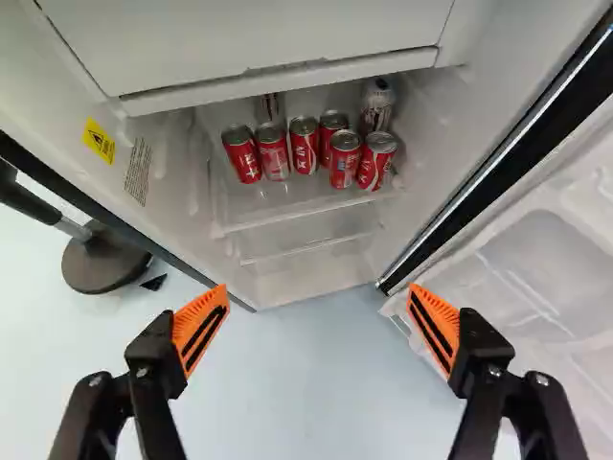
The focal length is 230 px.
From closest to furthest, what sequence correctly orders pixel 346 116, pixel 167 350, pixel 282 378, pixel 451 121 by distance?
1. pixel 167 350
2. pixel 451 121
3. pixel 346 116
4. pixel 282 378

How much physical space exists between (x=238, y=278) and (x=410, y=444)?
2.112 ft

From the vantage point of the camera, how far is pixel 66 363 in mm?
685

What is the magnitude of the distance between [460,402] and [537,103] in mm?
764

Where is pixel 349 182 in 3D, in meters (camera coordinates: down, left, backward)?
(-0.114, -0.065, -0.456)

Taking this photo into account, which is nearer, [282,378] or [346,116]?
[346,116]

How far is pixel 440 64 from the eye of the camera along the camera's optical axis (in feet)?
0.863

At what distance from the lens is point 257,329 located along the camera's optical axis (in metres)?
0.739

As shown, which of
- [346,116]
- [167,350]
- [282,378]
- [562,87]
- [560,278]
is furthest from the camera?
[282,378]

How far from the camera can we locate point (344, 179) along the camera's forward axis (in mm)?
447

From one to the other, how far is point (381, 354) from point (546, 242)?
60.2 cm

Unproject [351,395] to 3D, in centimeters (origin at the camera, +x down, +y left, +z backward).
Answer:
(45.2, -10.0, -66.2)

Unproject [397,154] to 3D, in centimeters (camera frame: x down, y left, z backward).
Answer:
(-17.4, -16.5, -46.9)

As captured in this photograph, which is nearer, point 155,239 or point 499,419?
point 499,419

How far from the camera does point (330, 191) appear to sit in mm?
474

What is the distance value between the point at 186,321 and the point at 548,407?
17.5 cm

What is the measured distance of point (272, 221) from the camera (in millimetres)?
438

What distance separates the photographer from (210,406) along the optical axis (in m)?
0.644

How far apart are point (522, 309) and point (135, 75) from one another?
479 mm

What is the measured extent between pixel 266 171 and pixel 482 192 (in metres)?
0.367

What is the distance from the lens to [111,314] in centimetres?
75.6

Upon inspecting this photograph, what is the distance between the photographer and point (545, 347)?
0.285m

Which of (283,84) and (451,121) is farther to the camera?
(451,121)
